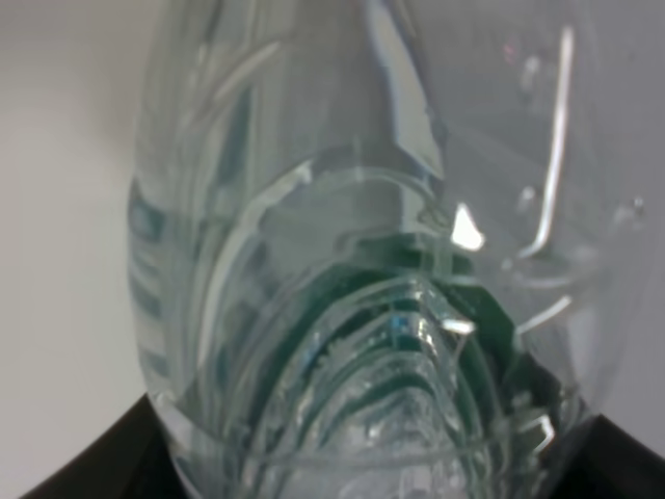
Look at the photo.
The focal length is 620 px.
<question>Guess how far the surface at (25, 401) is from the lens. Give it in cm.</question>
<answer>22 centimetres</answer>
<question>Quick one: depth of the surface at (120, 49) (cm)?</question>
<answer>21 centimetres</answer>
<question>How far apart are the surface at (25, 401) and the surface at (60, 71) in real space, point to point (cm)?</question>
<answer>11 centimetres</answer>
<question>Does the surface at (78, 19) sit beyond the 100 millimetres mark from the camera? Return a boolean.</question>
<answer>true</answer>
